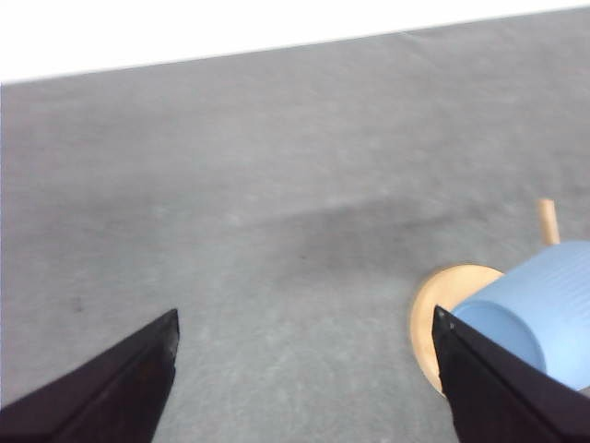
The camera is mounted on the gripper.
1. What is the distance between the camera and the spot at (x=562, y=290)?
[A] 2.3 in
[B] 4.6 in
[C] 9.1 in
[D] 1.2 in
[C]
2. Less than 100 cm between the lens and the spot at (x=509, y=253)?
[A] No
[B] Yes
[B]
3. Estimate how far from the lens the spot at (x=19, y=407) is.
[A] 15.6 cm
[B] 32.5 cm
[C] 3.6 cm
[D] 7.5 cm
[D]
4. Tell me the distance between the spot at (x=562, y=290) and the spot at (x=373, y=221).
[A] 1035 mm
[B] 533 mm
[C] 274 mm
[C]
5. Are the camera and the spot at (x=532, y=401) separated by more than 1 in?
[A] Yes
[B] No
[A]
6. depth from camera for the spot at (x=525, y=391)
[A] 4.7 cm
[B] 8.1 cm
[B]
